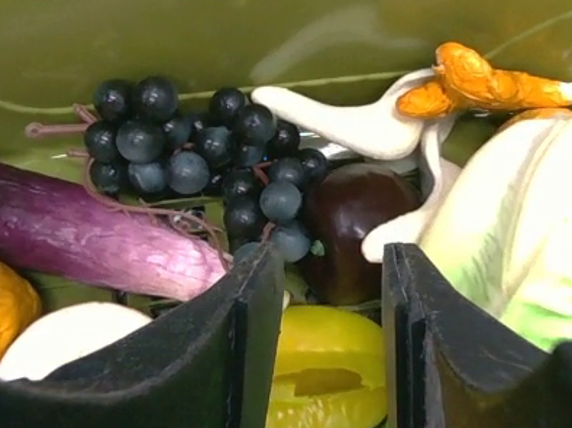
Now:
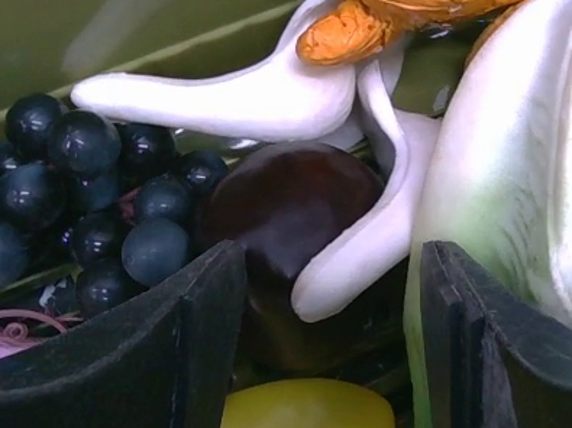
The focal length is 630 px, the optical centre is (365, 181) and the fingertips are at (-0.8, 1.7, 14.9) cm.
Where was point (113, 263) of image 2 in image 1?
[251, 201]
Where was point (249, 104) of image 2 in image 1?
[355, 129]
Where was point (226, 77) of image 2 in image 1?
[347, 108]
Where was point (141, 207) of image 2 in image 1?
[274, 173]
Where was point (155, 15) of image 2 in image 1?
[311, 58]
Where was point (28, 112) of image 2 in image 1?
[226, 96]
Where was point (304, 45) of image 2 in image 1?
[402, 102]
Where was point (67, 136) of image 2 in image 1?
[250, 116]
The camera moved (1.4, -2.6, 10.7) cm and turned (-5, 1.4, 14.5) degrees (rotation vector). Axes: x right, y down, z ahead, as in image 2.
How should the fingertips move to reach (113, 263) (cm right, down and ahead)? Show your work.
Match in image 1: (251, 201)
Lens distortion: small
Corrected for the turn = (251, 201) rotated by (5, -1.4, -14.5) degrees = (237, 177)
Disparity in x = 237 - 113 = 124 px
Pixels from centre = 237 - 365 = -128 px
Depth = (focal length · move right - pixels from centre · move ahead) / disparity = (630 · 1.4 - (-128) · 10.7) / 124 = (882 - (-1369.6)) / 124 = 2251.6 / 124 = 18.2 cm
Right of the camera = (x - centre x) · depth / focal length = (113 - 365) · 18.2 / 630 = -7.3 cm
Down from the camera = (y - centre y) · depth / focal length = (263 - 181) · 18.2 / 630 = 2.4 cm
From the fingertips = (right, down, depth) - fingertips = (-7.3, 2.4, 18.2) - (-0.8, 1.7, 14.9) = (-6.5, 0.7, 3.3) cm
Between the fingers? no
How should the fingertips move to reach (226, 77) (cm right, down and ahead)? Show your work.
Match in image 1: (347, 108)
Lens distortion: small
Corrected for the turn = (347, 108) rotated by (5, -1.4, -14.5) degrees = (306, 61)
Disparity in x = 306 - 226 = 80 px
Pixels from centre = 306 - 365 = -59 px
Depth = (focal length · move right - pixels from centre · move ahead) / disparity = (630 · 1.4 - (-59) · 10.7) / 80 = (882 - (-631.3)) / 80 = 1513.3 / 80 = 18.9 cm
Right of the camera = (x - centre x) · depth / focal length = (226 - 365) · 18.9 / 630 = -4.2 cm
Down from the camera = (y - centre y) · depth / focal length = (77 - 181) · 18.9 / 630 = -3.1 cm
From the fingertips = (right, down, depth) - fingertips = (-4.2, -3.1, 18.9) - (-0.8, 1.7, 14.9) = (-3.4, -4.8, 4.0) cm
Between the fingers? no
